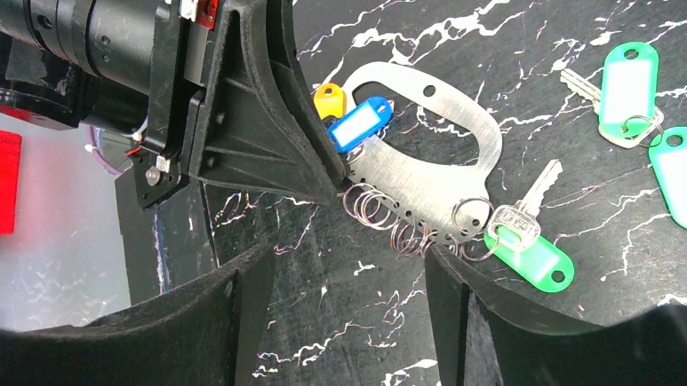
<question>Given the green key near (533,260) and the blue key near (360,123), which one is closer to the end-effector's fingertips?</question>
<answer>the green key</answer>
<question>Is 120 millimetres of forward travel enough to carry the fingertips beyond the point where they line up with the yellow key near (330,100)? (yes/no)</question>
<answer>no</answer>
<question>Is the gripper horizontally offset to the right of the yellow key near (330,100)? (yes/no)</question>
<answer>yes</answer>
